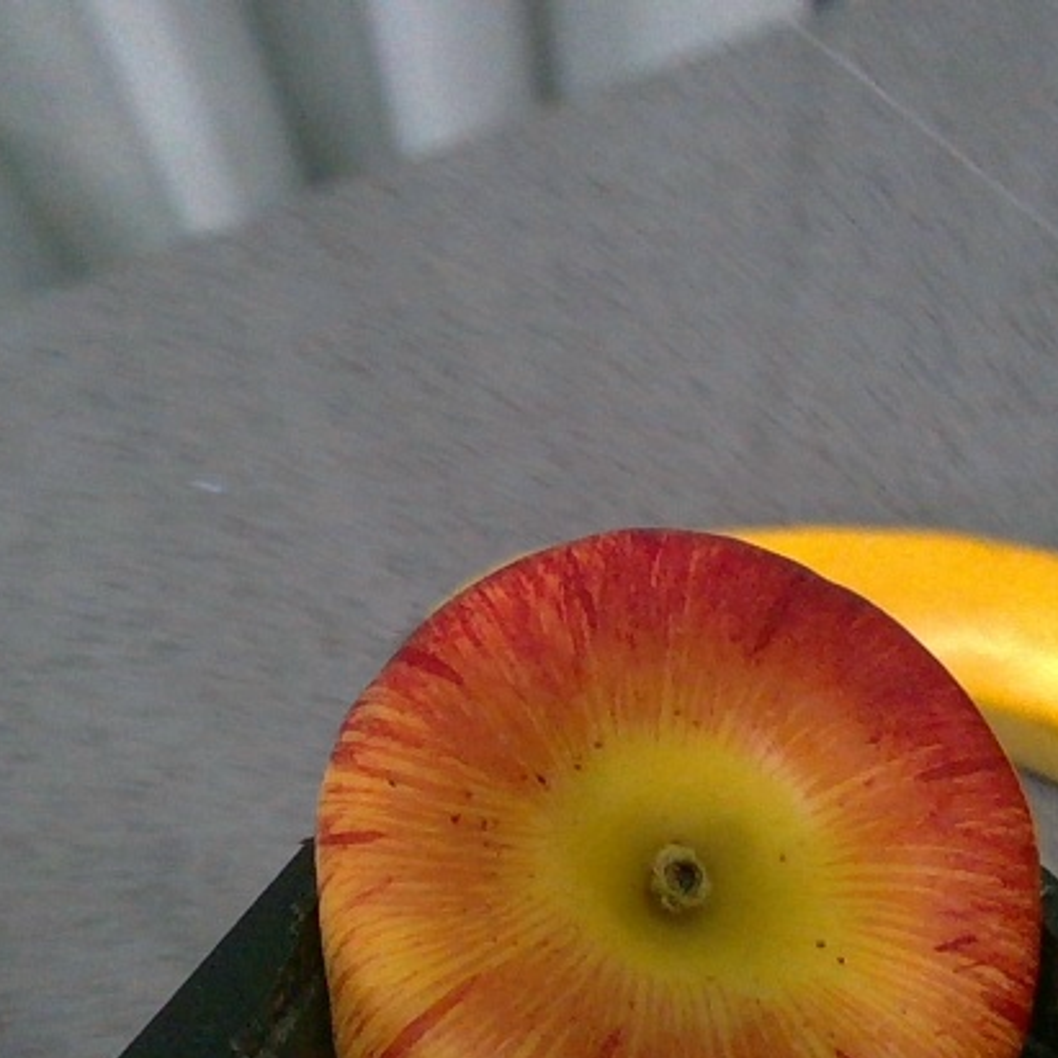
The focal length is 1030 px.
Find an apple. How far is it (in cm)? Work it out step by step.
Position in the image: (680, 843)
Edge pixels: (320, 882), (1038, 882)
Apparent size = 1038 − 320 = 718 px
Physical size ≈ 5.5 cm
Depth = focal length × physical size ÷ apparent size = 1030 × 5.5 ÷ 718 = 7.9 cm
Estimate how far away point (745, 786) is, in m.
0.08
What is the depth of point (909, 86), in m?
0.33
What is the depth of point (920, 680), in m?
0.08
